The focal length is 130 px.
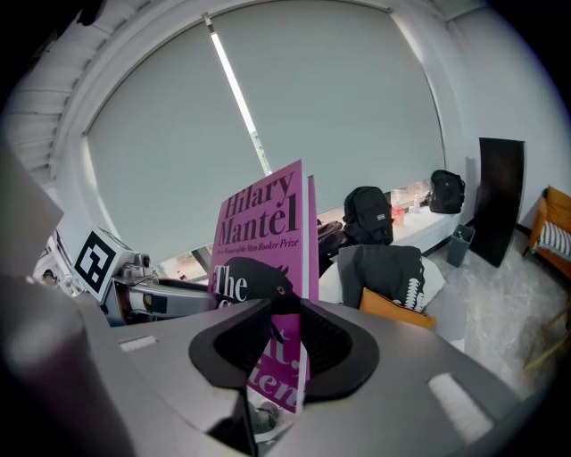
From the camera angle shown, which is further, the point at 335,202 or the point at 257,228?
the point at 335,202

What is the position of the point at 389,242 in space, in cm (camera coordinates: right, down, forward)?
(73.1, 7.7, 81.2)

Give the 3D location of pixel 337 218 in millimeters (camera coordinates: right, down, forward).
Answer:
(438, -111, 1089)

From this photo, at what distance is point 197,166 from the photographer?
751mm

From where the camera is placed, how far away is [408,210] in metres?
0.974

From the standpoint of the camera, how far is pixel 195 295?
132mm

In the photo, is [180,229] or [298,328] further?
[180,229]

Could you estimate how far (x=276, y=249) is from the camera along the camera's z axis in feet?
0.401

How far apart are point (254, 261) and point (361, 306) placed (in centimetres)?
73.2

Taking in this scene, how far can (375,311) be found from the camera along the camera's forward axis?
52.9 cm

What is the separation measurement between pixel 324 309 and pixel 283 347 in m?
0.061

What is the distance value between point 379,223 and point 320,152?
0.617 meters

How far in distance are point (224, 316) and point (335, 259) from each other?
85.1 cm

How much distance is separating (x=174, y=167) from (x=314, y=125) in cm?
97.7

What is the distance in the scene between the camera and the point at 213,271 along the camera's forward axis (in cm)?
16.2

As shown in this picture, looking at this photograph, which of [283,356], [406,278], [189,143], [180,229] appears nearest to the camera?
[283,356]

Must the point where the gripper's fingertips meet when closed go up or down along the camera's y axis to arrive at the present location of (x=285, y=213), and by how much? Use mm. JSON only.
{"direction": "up", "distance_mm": 70}

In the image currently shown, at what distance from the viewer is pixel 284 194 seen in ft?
0.436

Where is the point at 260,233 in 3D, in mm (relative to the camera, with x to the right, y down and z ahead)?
(-25, 2, 135)

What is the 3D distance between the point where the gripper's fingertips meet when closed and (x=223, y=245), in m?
0.097

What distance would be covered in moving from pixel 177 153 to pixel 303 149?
0.847m

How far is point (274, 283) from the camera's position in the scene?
0.379 feet

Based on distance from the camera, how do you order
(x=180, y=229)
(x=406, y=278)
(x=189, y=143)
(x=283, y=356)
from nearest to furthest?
1. (x=283, y=356)
2. (x=406, y=278)
3. (x=189, y=143)
4. (x=180, y=229)

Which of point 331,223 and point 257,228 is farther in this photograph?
point 331,223

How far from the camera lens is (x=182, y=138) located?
661 millimetres

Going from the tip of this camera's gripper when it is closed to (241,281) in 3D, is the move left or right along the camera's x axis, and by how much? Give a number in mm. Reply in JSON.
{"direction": "left", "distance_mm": 39}

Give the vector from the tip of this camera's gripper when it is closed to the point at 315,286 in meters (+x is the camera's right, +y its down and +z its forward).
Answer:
(0.034, -0.003, 0.007)
